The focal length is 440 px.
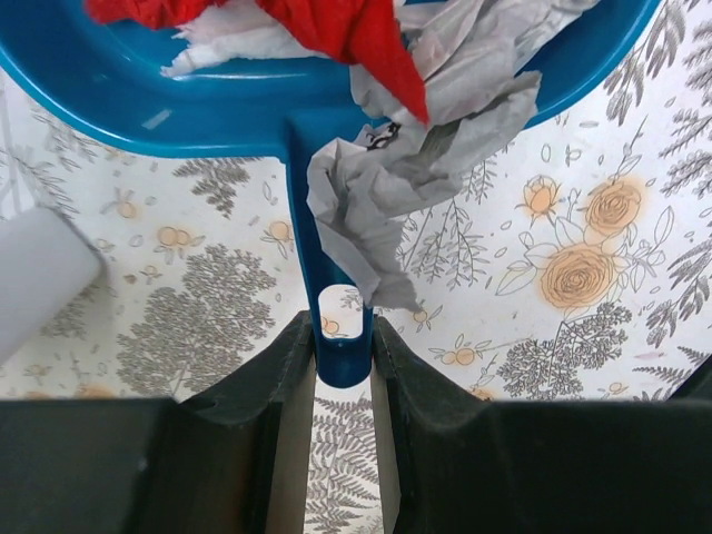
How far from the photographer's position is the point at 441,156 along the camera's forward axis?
4.09 inches

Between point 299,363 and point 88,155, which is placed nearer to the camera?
point 299,363

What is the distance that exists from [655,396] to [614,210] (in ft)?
0.46

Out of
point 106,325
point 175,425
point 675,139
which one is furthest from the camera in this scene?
point 106,325

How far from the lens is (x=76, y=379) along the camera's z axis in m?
0.28

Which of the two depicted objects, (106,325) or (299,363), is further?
(106,325)

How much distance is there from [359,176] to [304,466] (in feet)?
0.27

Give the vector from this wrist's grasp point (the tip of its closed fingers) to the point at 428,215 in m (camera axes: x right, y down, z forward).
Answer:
(0.043, -0.047, 0.074)

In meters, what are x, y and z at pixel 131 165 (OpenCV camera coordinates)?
(-0.106, -0.052, 0.213)

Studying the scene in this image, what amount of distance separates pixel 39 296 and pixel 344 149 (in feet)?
0.56

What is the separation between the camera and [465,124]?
98mm

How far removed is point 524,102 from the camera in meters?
0.10

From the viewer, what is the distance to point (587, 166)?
21.1cm

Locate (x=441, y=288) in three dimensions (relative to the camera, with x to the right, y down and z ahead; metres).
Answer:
(0.052, 0.010, 0.244)

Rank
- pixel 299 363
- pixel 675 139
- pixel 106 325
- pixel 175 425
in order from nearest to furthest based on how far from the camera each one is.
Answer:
pixel 175 425 → pixel 299 363 → pixel 675 139 → pixel 106 325

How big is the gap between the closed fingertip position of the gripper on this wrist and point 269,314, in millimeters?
113

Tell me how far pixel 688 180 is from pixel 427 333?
15.3cm

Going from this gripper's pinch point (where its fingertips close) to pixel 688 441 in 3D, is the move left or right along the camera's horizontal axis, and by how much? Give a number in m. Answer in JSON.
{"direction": "right", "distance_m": 0.026}

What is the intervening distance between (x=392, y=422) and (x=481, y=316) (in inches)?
7.18

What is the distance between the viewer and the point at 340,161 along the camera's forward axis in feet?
0.35

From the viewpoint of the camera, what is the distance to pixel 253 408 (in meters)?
0.07

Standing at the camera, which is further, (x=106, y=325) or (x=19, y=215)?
(x=106, y=325)

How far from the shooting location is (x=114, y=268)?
24.1cm

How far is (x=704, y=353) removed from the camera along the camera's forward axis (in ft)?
0.86

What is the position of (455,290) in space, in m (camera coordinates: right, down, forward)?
(0.061, 0.011, 0.245)

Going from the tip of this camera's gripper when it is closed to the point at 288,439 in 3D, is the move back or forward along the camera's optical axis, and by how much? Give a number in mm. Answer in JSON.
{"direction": "back", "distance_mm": 59}

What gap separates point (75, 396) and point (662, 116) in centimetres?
37.2
